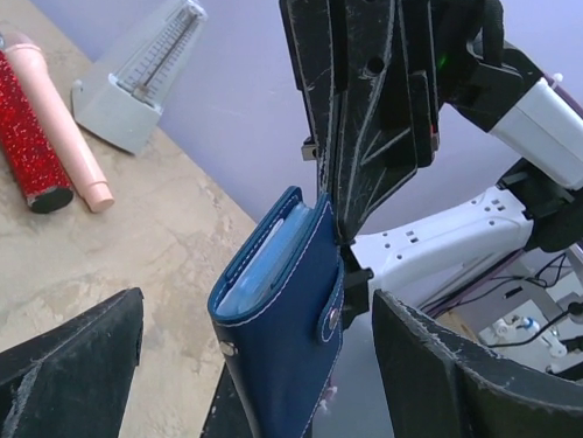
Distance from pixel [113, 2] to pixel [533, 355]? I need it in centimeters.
Roughly 146.0 centimeters in a straight line.
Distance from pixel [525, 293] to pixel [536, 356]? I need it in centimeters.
Roughly 69.6 centimeters in a straight line.
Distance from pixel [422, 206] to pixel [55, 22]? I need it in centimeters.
Roughly 66.9 centimeters in a straight line.
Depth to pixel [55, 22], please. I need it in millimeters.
I'd say 706 millimeters.
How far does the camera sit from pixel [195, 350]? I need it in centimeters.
Close to 44.8 centimeters.
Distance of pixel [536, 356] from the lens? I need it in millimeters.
The camera is 1409 millimeters from pixel [536, 356].
